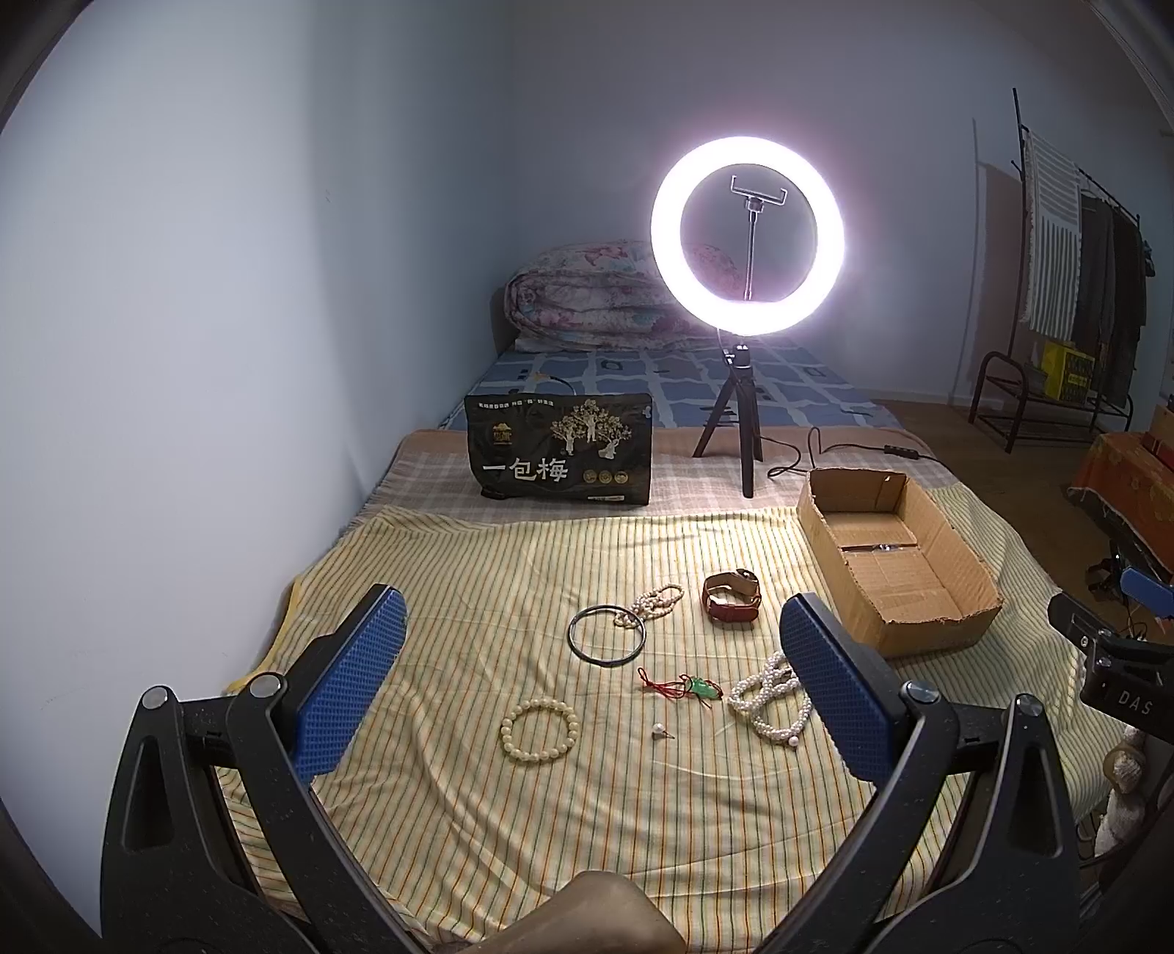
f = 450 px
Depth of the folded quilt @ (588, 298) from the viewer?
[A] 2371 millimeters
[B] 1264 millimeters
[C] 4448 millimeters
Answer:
B
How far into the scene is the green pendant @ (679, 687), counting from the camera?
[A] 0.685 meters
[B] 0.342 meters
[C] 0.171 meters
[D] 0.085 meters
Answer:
B
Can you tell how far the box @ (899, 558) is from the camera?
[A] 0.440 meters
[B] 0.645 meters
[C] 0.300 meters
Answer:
A
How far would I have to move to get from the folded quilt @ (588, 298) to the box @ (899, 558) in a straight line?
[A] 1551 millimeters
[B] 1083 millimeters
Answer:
B
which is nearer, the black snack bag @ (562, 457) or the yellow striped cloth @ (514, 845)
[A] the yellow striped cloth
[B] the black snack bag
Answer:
A
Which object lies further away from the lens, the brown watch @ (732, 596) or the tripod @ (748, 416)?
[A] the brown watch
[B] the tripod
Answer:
B
